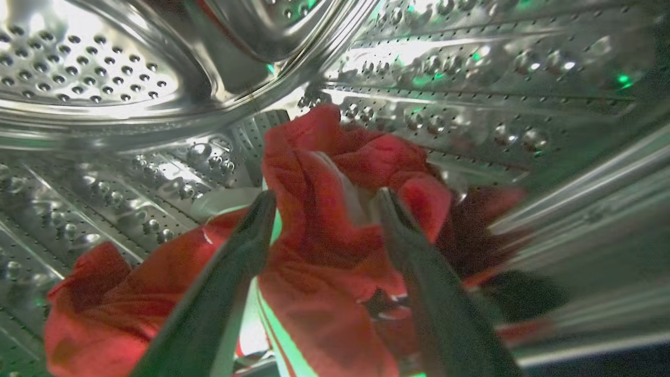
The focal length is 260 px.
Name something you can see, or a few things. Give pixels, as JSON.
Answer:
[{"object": "washing machine", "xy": [95, 68]}]

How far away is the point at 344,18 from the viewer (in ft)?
0.925

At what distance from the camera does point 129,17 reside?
0.232 meters

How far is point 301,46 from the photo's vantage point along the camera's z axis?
30.5 cm

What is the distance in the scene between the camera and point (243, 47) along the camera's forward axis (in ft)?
0.958

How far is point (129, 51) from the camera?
0.256m

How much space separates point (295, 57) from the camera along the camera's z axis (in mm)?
313

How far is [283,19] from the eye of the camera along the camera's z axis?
0.922ft

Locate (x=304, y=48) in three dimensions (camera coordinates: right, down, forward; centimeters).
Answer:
(-3.4, -15.8, 30.7)

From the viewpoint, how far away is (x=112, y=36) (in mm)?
240

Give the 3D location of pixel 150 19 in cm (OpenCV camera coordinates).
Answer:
(-17.3, -15.4, 23.9)
